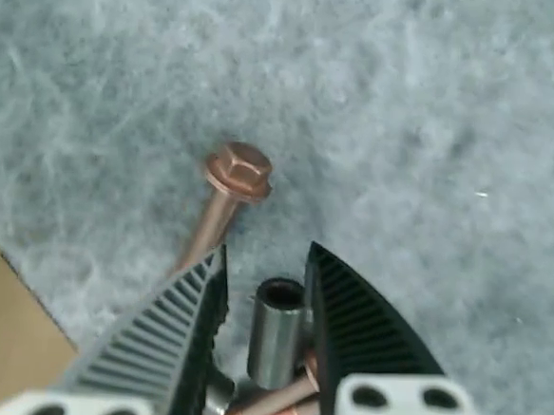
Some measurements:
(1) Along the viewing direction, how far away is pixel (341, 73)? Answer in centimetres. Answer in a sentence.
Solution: From where the picture was taken, pixel (341, 73) is about 11.9 centimetres away.
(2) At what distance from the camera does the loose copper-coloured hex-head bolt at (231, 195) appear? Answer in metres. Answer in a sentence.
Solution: From the lens, the loose copper-coloured hex-head bolt at (231, 195) is about 0.125 metres away.
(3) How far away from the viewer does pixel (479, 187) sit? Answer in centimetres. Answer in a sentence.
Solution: In this image, the depth of pixel (479, 187) is roughly 13.2 centimetres.
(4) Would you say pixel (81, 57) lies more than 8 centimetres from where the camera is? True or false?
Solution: True
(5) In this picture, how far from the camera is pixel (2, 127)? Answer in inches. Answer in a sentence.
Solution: From the lens, pixel (2, 127) is about 5.0 inches away.
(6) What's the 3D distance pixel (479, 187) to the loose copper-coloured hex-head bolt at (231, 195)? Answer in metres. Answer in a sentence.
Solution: Pixel (479, 187) and the loose copper-coloured hex-head bolt at (231, 195) sit about 0.076 metres from each other.
